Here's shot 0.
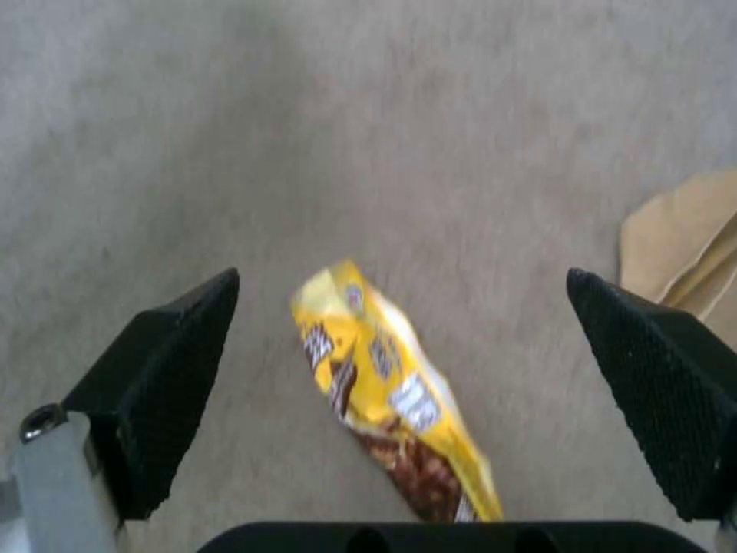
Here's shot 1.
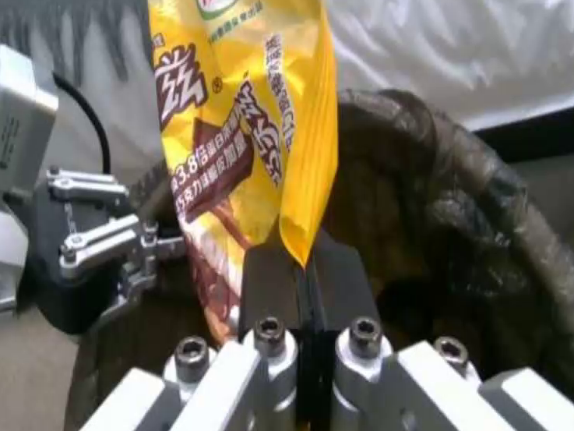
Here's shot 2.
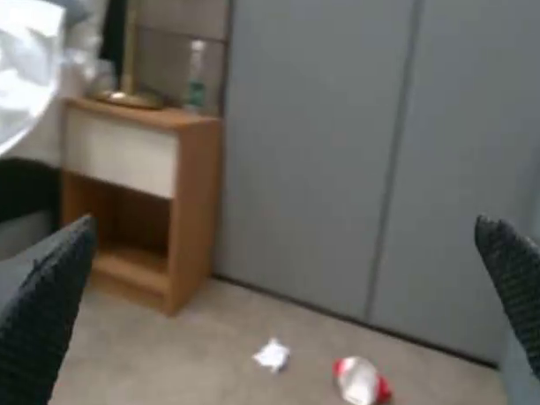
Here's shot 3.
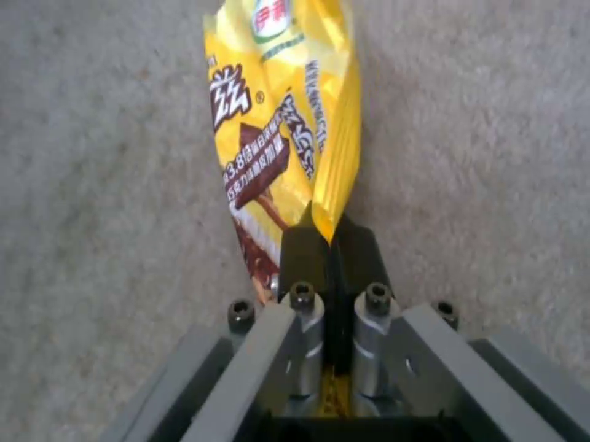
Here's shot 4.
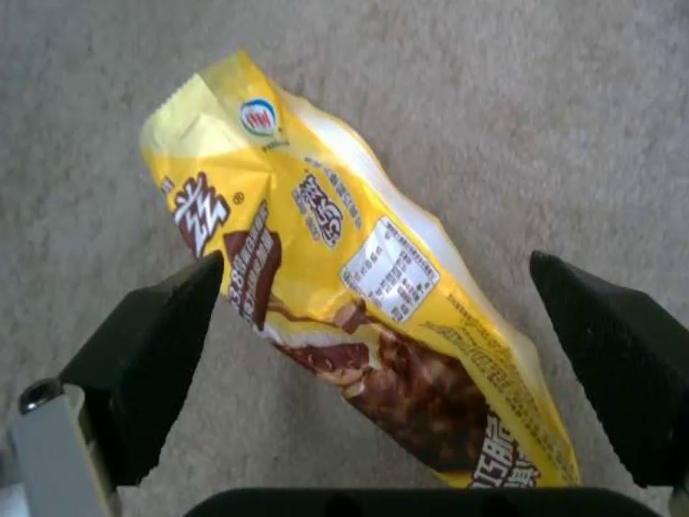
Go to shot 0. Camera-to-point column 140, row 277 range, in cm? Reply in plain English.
29.4 cm.
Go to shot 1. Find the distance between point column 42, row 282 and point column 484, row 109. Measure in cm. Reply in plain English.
I'd say 73.4 cm.
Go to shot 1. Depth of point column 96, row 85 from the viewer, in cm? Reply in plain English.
52.7 cm.
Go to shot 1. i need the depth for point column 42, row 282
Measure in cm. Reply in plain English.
The camera is 22.3 cm from point column 42, row 282.
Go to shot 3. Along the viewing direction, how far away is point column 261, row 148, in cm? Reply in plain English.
12.3 cm.
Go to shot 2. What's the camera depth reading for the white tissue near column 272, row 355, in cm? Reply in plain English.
Somewhere near 114.4 cm.
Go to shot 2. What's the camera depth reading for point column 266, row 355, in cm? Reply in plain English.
Roughly 114.1 cm.
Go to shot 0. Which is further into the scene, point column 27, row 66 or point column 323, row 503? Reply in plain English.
Point column 27, row 66 is further.
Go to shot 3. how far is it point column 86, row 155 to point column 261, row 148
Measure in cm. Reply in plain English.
approx 8.8 cm
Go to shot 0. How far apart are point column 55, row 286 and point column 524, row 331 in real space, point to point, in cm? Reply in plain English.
About 36.1 cm apart.
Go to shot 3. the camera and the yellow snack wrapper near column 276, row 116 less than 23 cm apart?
yes
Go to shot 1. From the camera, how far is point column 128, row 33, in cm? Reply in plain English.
51.2 cm or so.
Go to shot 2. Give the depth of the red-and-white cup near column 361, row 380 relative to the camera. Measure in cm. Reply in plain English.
Approximately 104.5 cm.
